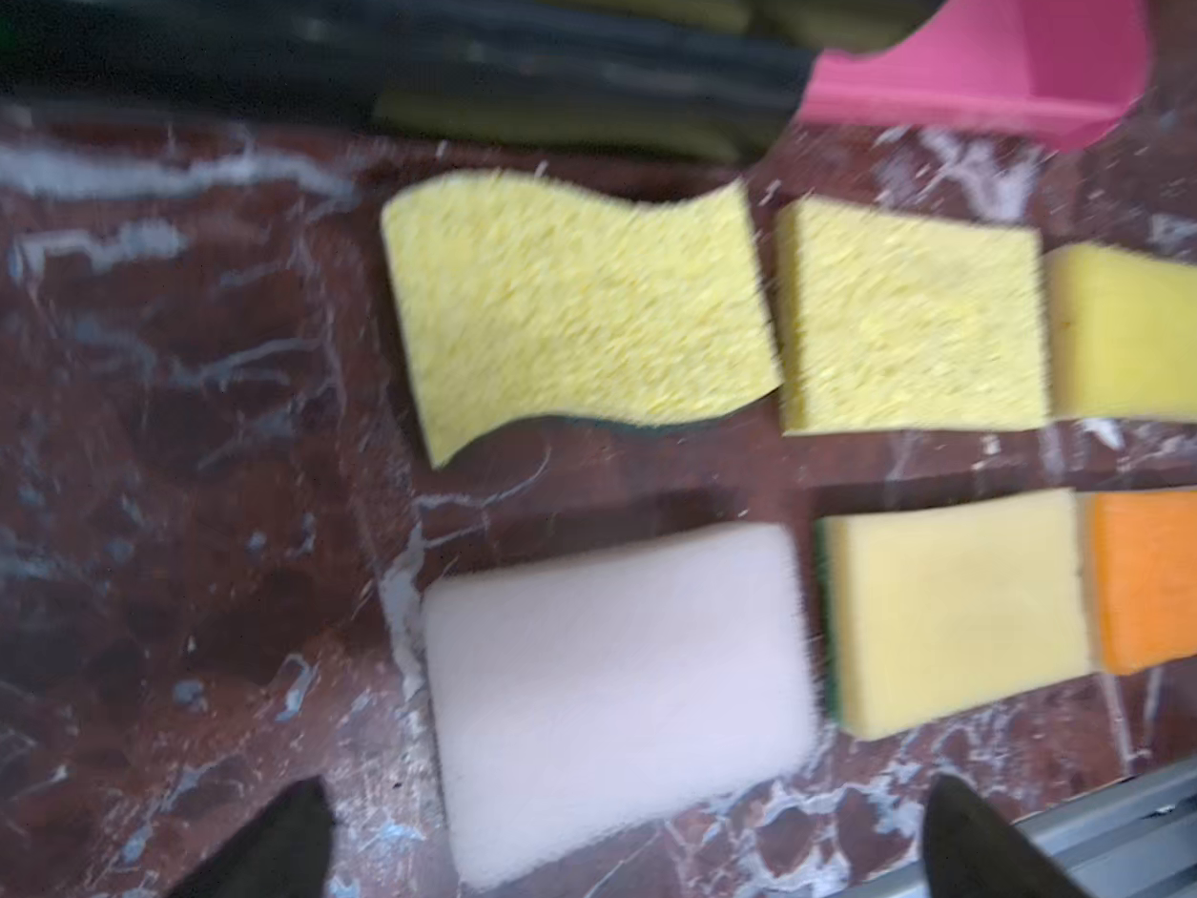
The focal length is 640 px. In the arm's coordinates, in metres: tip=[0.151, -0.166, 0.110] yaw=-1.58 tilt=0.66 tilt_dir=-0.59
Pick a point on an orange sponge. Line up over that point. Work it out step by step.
Orange sponge: at (1175, 545)
Spot straight below the gripper: (502, 677)
Gap right in the picture ≈ 0.300 m
Gap up in the picture ≈ 0.024 m
Picture right, in the arm's axes = (cos(yaw), sin(yaw)) = (cos(-1.58), sin(-1.58)) = (-0.009, -1.000)
Picture up, in the arm's axes = (-sin(yaw), cos(yaw)) = (1.000, -0.009)
Move = gap right · picture right + gap up · picture up = 0.300 · (-0.009, -1.000) + 0.024 · (1.000, -0.009) = (0.021, -0.300) m
Target = tip + move = (0.151, -0.166) + (0.021, -0.300) = (0.172, -0.466) m
Length of the move = √(0.021² + (-0.300)²) = 0.301 m
Already lined up (within 0.02 m)? 0.301 ≥ 0.02, so no
